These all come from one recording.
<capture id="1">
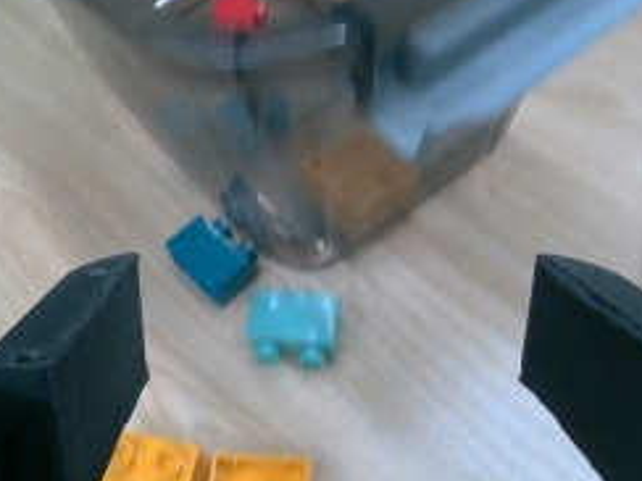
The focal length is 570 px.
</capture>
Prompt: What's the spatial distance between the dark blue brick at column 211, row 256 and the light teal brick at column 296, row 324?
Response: 4.4 centimeters.

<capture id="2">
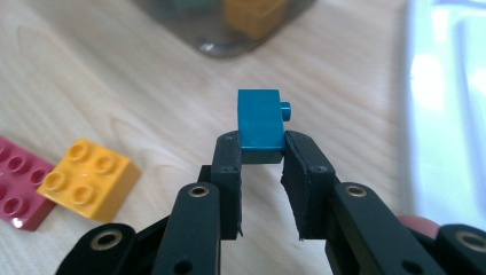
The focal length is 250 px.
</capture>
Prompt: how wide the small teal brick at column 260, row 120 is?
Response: 1.8 centimeters.

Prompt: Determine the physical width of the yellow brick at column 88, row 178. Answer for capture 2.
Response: 3.6 centimeters.

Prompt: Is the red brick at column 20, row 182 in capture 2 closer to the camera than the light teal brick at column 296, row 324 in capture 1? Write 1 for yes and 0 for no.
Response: 1

